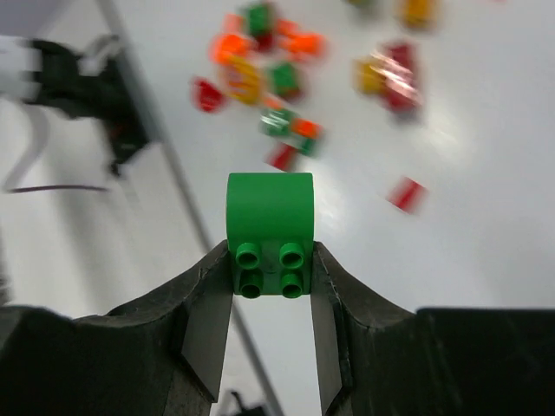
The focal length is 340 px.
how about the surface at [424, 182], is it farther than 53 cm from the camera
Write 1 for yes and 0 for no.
0
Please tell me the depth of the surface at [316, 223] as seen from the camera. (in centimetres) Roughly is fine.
41 cm
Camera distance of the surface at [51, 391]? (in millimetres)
38 mm
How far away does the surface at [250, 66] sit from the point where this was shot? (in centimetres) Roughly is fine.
43 cm
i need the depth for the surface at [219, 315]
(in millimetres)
111 mm
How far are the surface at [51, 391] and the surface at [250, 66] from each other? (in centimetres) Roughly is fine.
44 cm
